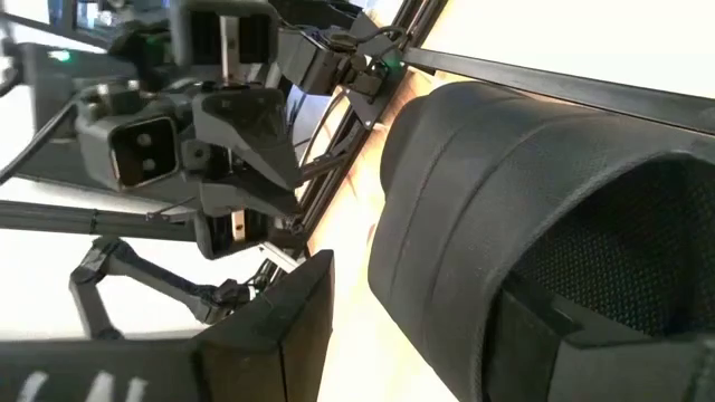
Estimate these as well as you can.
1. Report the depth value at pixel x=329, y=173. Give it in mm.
684 mm
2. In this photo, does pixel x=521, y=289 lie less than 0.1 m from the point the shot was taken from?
yes
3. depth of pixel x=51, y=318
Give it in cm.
266 cm
